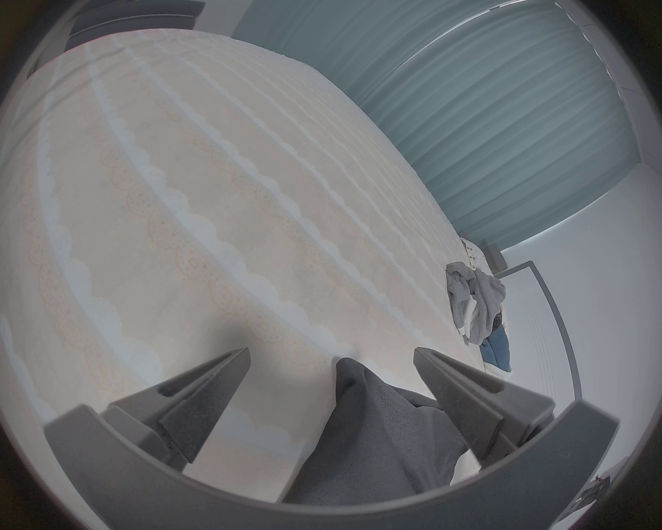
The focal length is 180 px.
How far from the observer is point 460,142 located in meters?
0.918

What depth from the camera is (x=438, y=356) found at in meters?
0.074

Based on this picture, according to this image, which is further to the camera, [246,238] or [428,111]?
[428,111]

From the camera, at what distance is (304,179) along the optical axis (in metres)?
0.190

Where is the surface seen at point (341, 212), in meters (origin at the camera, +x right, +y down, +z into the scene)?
(0.014, -0.063, 0.208)

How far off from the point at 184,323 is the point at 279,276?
69 mm

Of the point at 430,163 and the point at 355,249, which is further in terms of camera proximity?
the point at 430,163

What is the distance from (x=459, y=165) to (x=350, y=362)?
4.978ft

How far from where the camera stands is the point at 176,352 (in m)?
0.068

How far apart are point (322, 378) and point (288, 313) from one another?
54 millimetres

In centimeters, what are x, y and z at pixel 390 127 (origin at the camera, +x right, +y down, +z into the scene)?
(44.7, -101.0, 106.7)

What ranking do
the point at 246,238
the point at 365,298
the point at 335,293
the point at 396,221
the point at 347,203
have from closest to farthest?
the point at 246,238, the point at 335,293, the point at 365,298, the point at 347,203, the point at 396,221

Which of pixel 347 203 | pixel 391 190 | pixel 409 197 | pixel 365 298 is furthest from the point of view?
pixel 409 197

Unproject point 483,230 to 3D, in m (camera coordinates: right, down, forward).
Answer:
(1.299, -0.291, 1.201)

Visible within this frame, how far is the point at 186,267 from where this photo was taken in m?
0.088

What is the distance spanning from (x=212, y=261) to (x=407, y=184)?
0.625 meters

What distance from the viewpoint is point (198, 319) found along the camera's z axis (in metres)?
0.083

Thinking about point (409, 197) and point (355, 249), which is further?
point (409, 197)

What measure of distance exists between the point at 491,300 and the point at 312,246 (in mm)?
467

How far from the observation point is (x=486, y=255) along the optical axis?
1.217m

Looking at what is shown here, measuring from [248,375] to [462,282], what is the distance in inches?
19.67

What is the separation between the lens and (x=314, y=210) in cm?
17.9

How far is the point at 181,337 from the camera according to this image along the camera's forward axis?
0.240 feet
